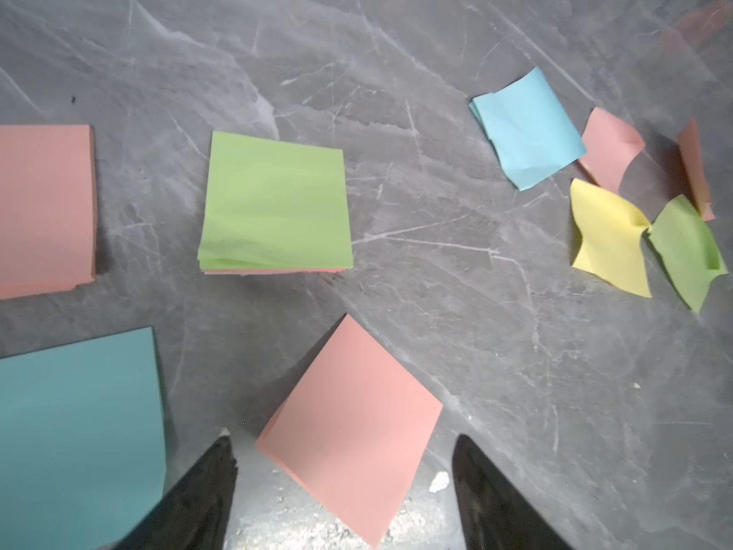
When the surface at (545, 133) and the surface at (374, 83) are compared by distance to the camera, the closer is the surface at (374, 83).
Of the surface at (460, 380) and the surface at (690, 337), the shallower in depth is the surface at (460, 380).
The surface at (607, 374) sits 23 cm from the camera.
